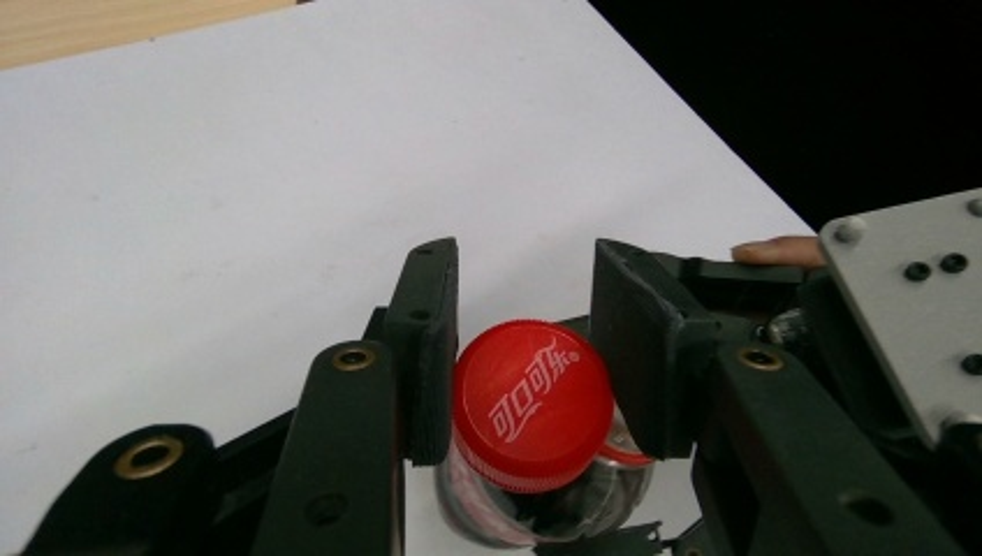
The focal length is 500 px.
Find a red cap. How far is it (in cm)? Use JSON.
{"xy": [531, 401], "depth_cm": 9.1}
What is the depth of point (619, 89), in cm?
47.4
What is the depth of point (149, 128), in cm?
31.5
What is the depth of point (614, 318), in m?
0.097
